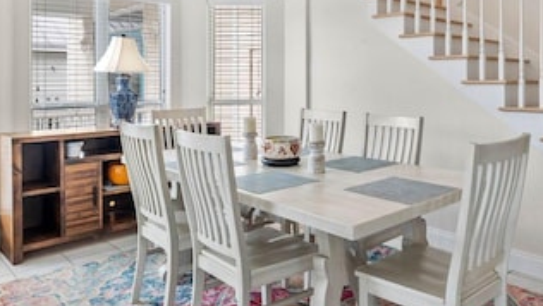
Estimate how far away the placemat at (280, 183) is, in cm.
237.7
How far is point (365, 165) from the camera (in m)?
2.801
